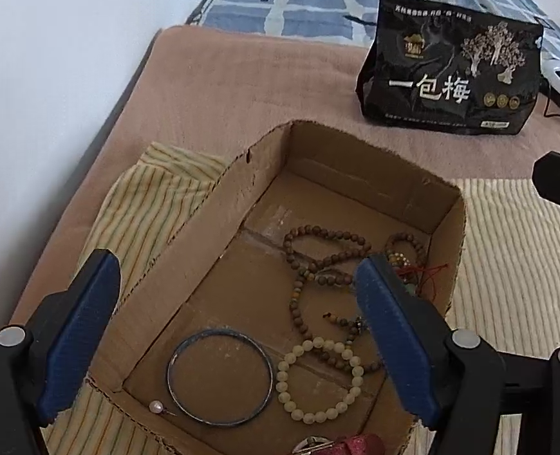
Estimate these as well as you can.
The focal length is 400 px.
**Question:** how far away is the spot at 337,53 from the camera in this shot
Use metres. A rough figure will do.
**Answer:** 0.53 m

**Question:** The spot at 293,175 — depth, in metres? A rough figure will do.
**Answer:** 0.36 m

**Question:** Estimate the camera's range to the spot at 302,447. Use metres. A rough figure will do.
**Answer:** 0.23 m

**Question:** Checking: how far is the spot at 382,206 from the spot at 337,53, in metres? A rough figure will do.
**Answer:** 0.30 m

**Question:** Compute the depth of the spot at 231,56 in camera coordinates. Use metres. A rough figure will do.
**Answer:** 0.51 m

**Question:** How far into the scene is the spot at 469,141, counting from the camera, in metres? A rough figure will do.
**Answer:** 0.45 m

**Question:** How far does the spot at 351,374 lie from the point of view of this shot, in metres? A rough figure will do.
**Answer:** 0.26 m

